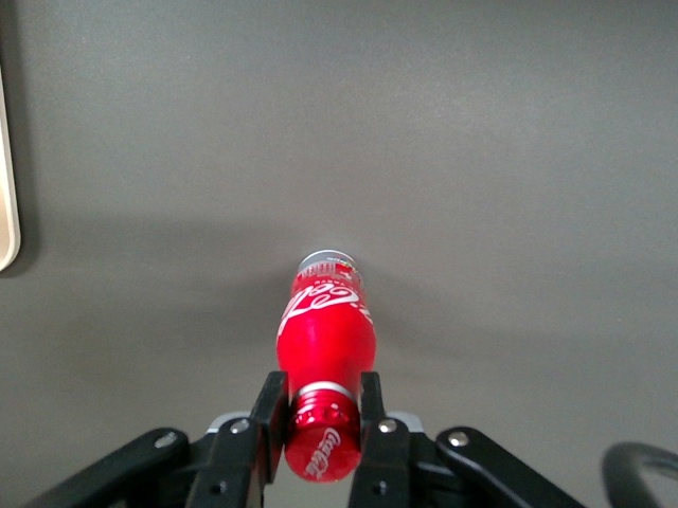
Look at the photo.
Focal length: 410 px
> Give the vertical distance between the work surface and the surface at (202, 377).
0.0 cm
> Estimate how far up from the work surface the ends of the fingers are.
15.8 cm
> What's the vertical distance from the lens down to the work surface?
29.5 cm
